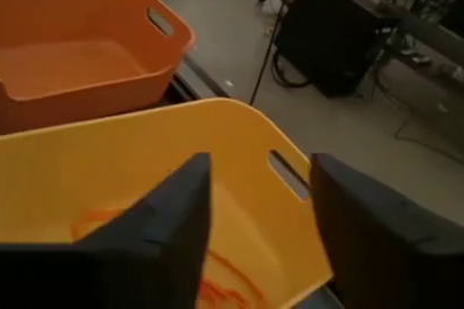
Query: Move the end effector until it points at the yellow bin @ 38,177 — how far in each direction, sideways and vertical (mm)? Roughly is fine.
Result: 121 millimetres to the left and 60 millimetres down in the tool frame.
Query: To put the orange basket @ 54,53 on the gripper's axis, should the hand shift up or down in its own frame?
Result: In the gripper frame, the vertical direction toward the orange basket @ 54,53 is down.
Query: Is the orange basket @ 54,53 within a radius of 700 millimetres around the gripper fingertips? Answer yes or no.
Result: Yes.
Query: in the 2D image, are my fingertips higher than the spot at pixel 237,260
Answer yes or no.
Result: Yes.
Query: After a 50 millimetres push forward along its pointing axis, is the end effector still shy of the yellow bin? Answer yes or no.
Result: Yes.
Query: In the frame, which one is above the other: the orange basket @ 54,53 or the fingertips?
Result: The orange basket @ 54,53 appears above the fingertips in the frame.
